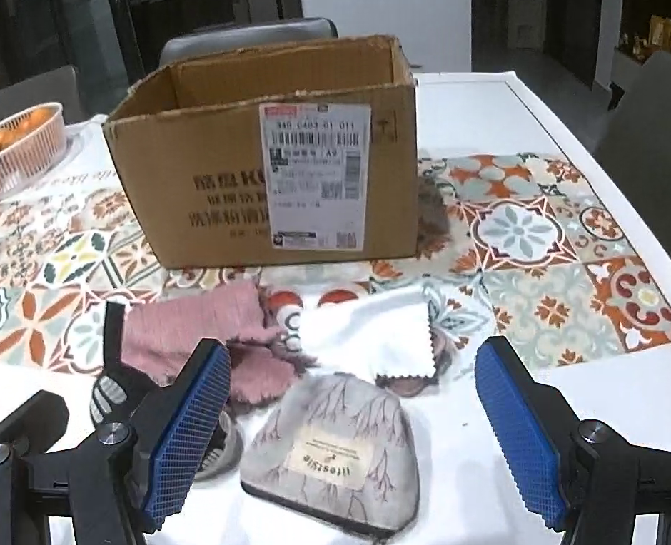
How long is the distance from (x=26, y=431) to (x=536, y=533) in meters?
0.235

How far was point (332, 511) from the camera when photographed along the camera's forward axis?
0.680 feet

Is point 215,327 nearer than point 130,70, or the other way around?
point 215,327

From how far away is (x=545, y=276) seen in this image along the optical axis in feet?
1.059

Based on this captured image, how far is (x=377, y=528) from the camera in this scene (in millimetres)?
198

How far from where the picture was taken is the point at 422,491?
22.0 centimetres

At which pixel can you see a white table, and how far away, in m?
(665,377), 0.236 m

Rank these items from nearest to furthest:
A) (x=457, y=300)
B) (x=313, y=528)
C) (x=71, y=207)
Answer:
(x=313, y=528) < (x=457, y=300) < (x=71, y=207)

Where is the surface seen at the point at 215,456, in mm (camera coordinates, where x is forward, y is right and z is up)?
(230, -68, -106)

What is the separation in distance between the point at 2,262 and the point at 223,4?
10.500 feet

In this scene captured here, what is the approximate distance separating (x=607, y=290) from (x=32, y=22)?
2.203 metres

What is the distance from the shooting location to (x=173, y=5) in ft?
9.372

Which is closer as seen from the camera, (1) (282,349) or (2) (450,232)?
(1) (282,349)

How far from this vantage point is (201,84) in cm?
39.3

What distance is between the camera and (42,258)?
0.421 metres

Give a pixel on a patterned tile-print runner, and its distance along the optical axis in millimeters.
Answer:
(545,277), 323 millimeters

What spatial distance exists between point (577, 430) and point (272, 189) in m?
0.272

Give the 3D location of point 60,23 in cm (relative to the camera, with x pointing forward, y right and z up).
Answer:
(138.7, -120.1, 102.0)

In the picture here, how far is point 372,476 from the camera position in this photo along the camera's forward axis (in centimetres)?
21.4
